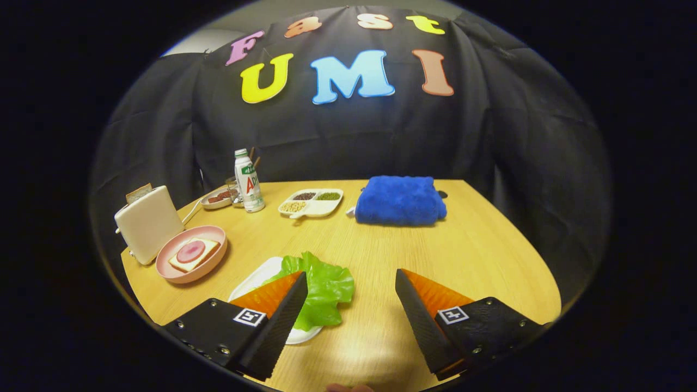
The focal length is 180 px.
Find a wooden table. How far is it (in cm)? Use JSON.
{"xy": [463, 250], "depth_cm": 25.3}
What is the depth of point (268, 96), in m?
0.635
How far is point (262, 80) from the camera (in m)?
0.591
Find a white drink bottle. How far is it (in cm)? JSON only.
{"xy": [248, 181], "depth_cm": 44.2}
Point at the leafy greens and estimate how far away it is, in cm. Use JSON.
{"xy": [321, 288], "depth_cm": 17.9}
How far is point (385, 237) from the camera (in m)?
0.327
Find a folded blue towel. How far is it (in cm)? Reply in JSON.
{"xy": [399, 200], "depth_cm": 35.8}
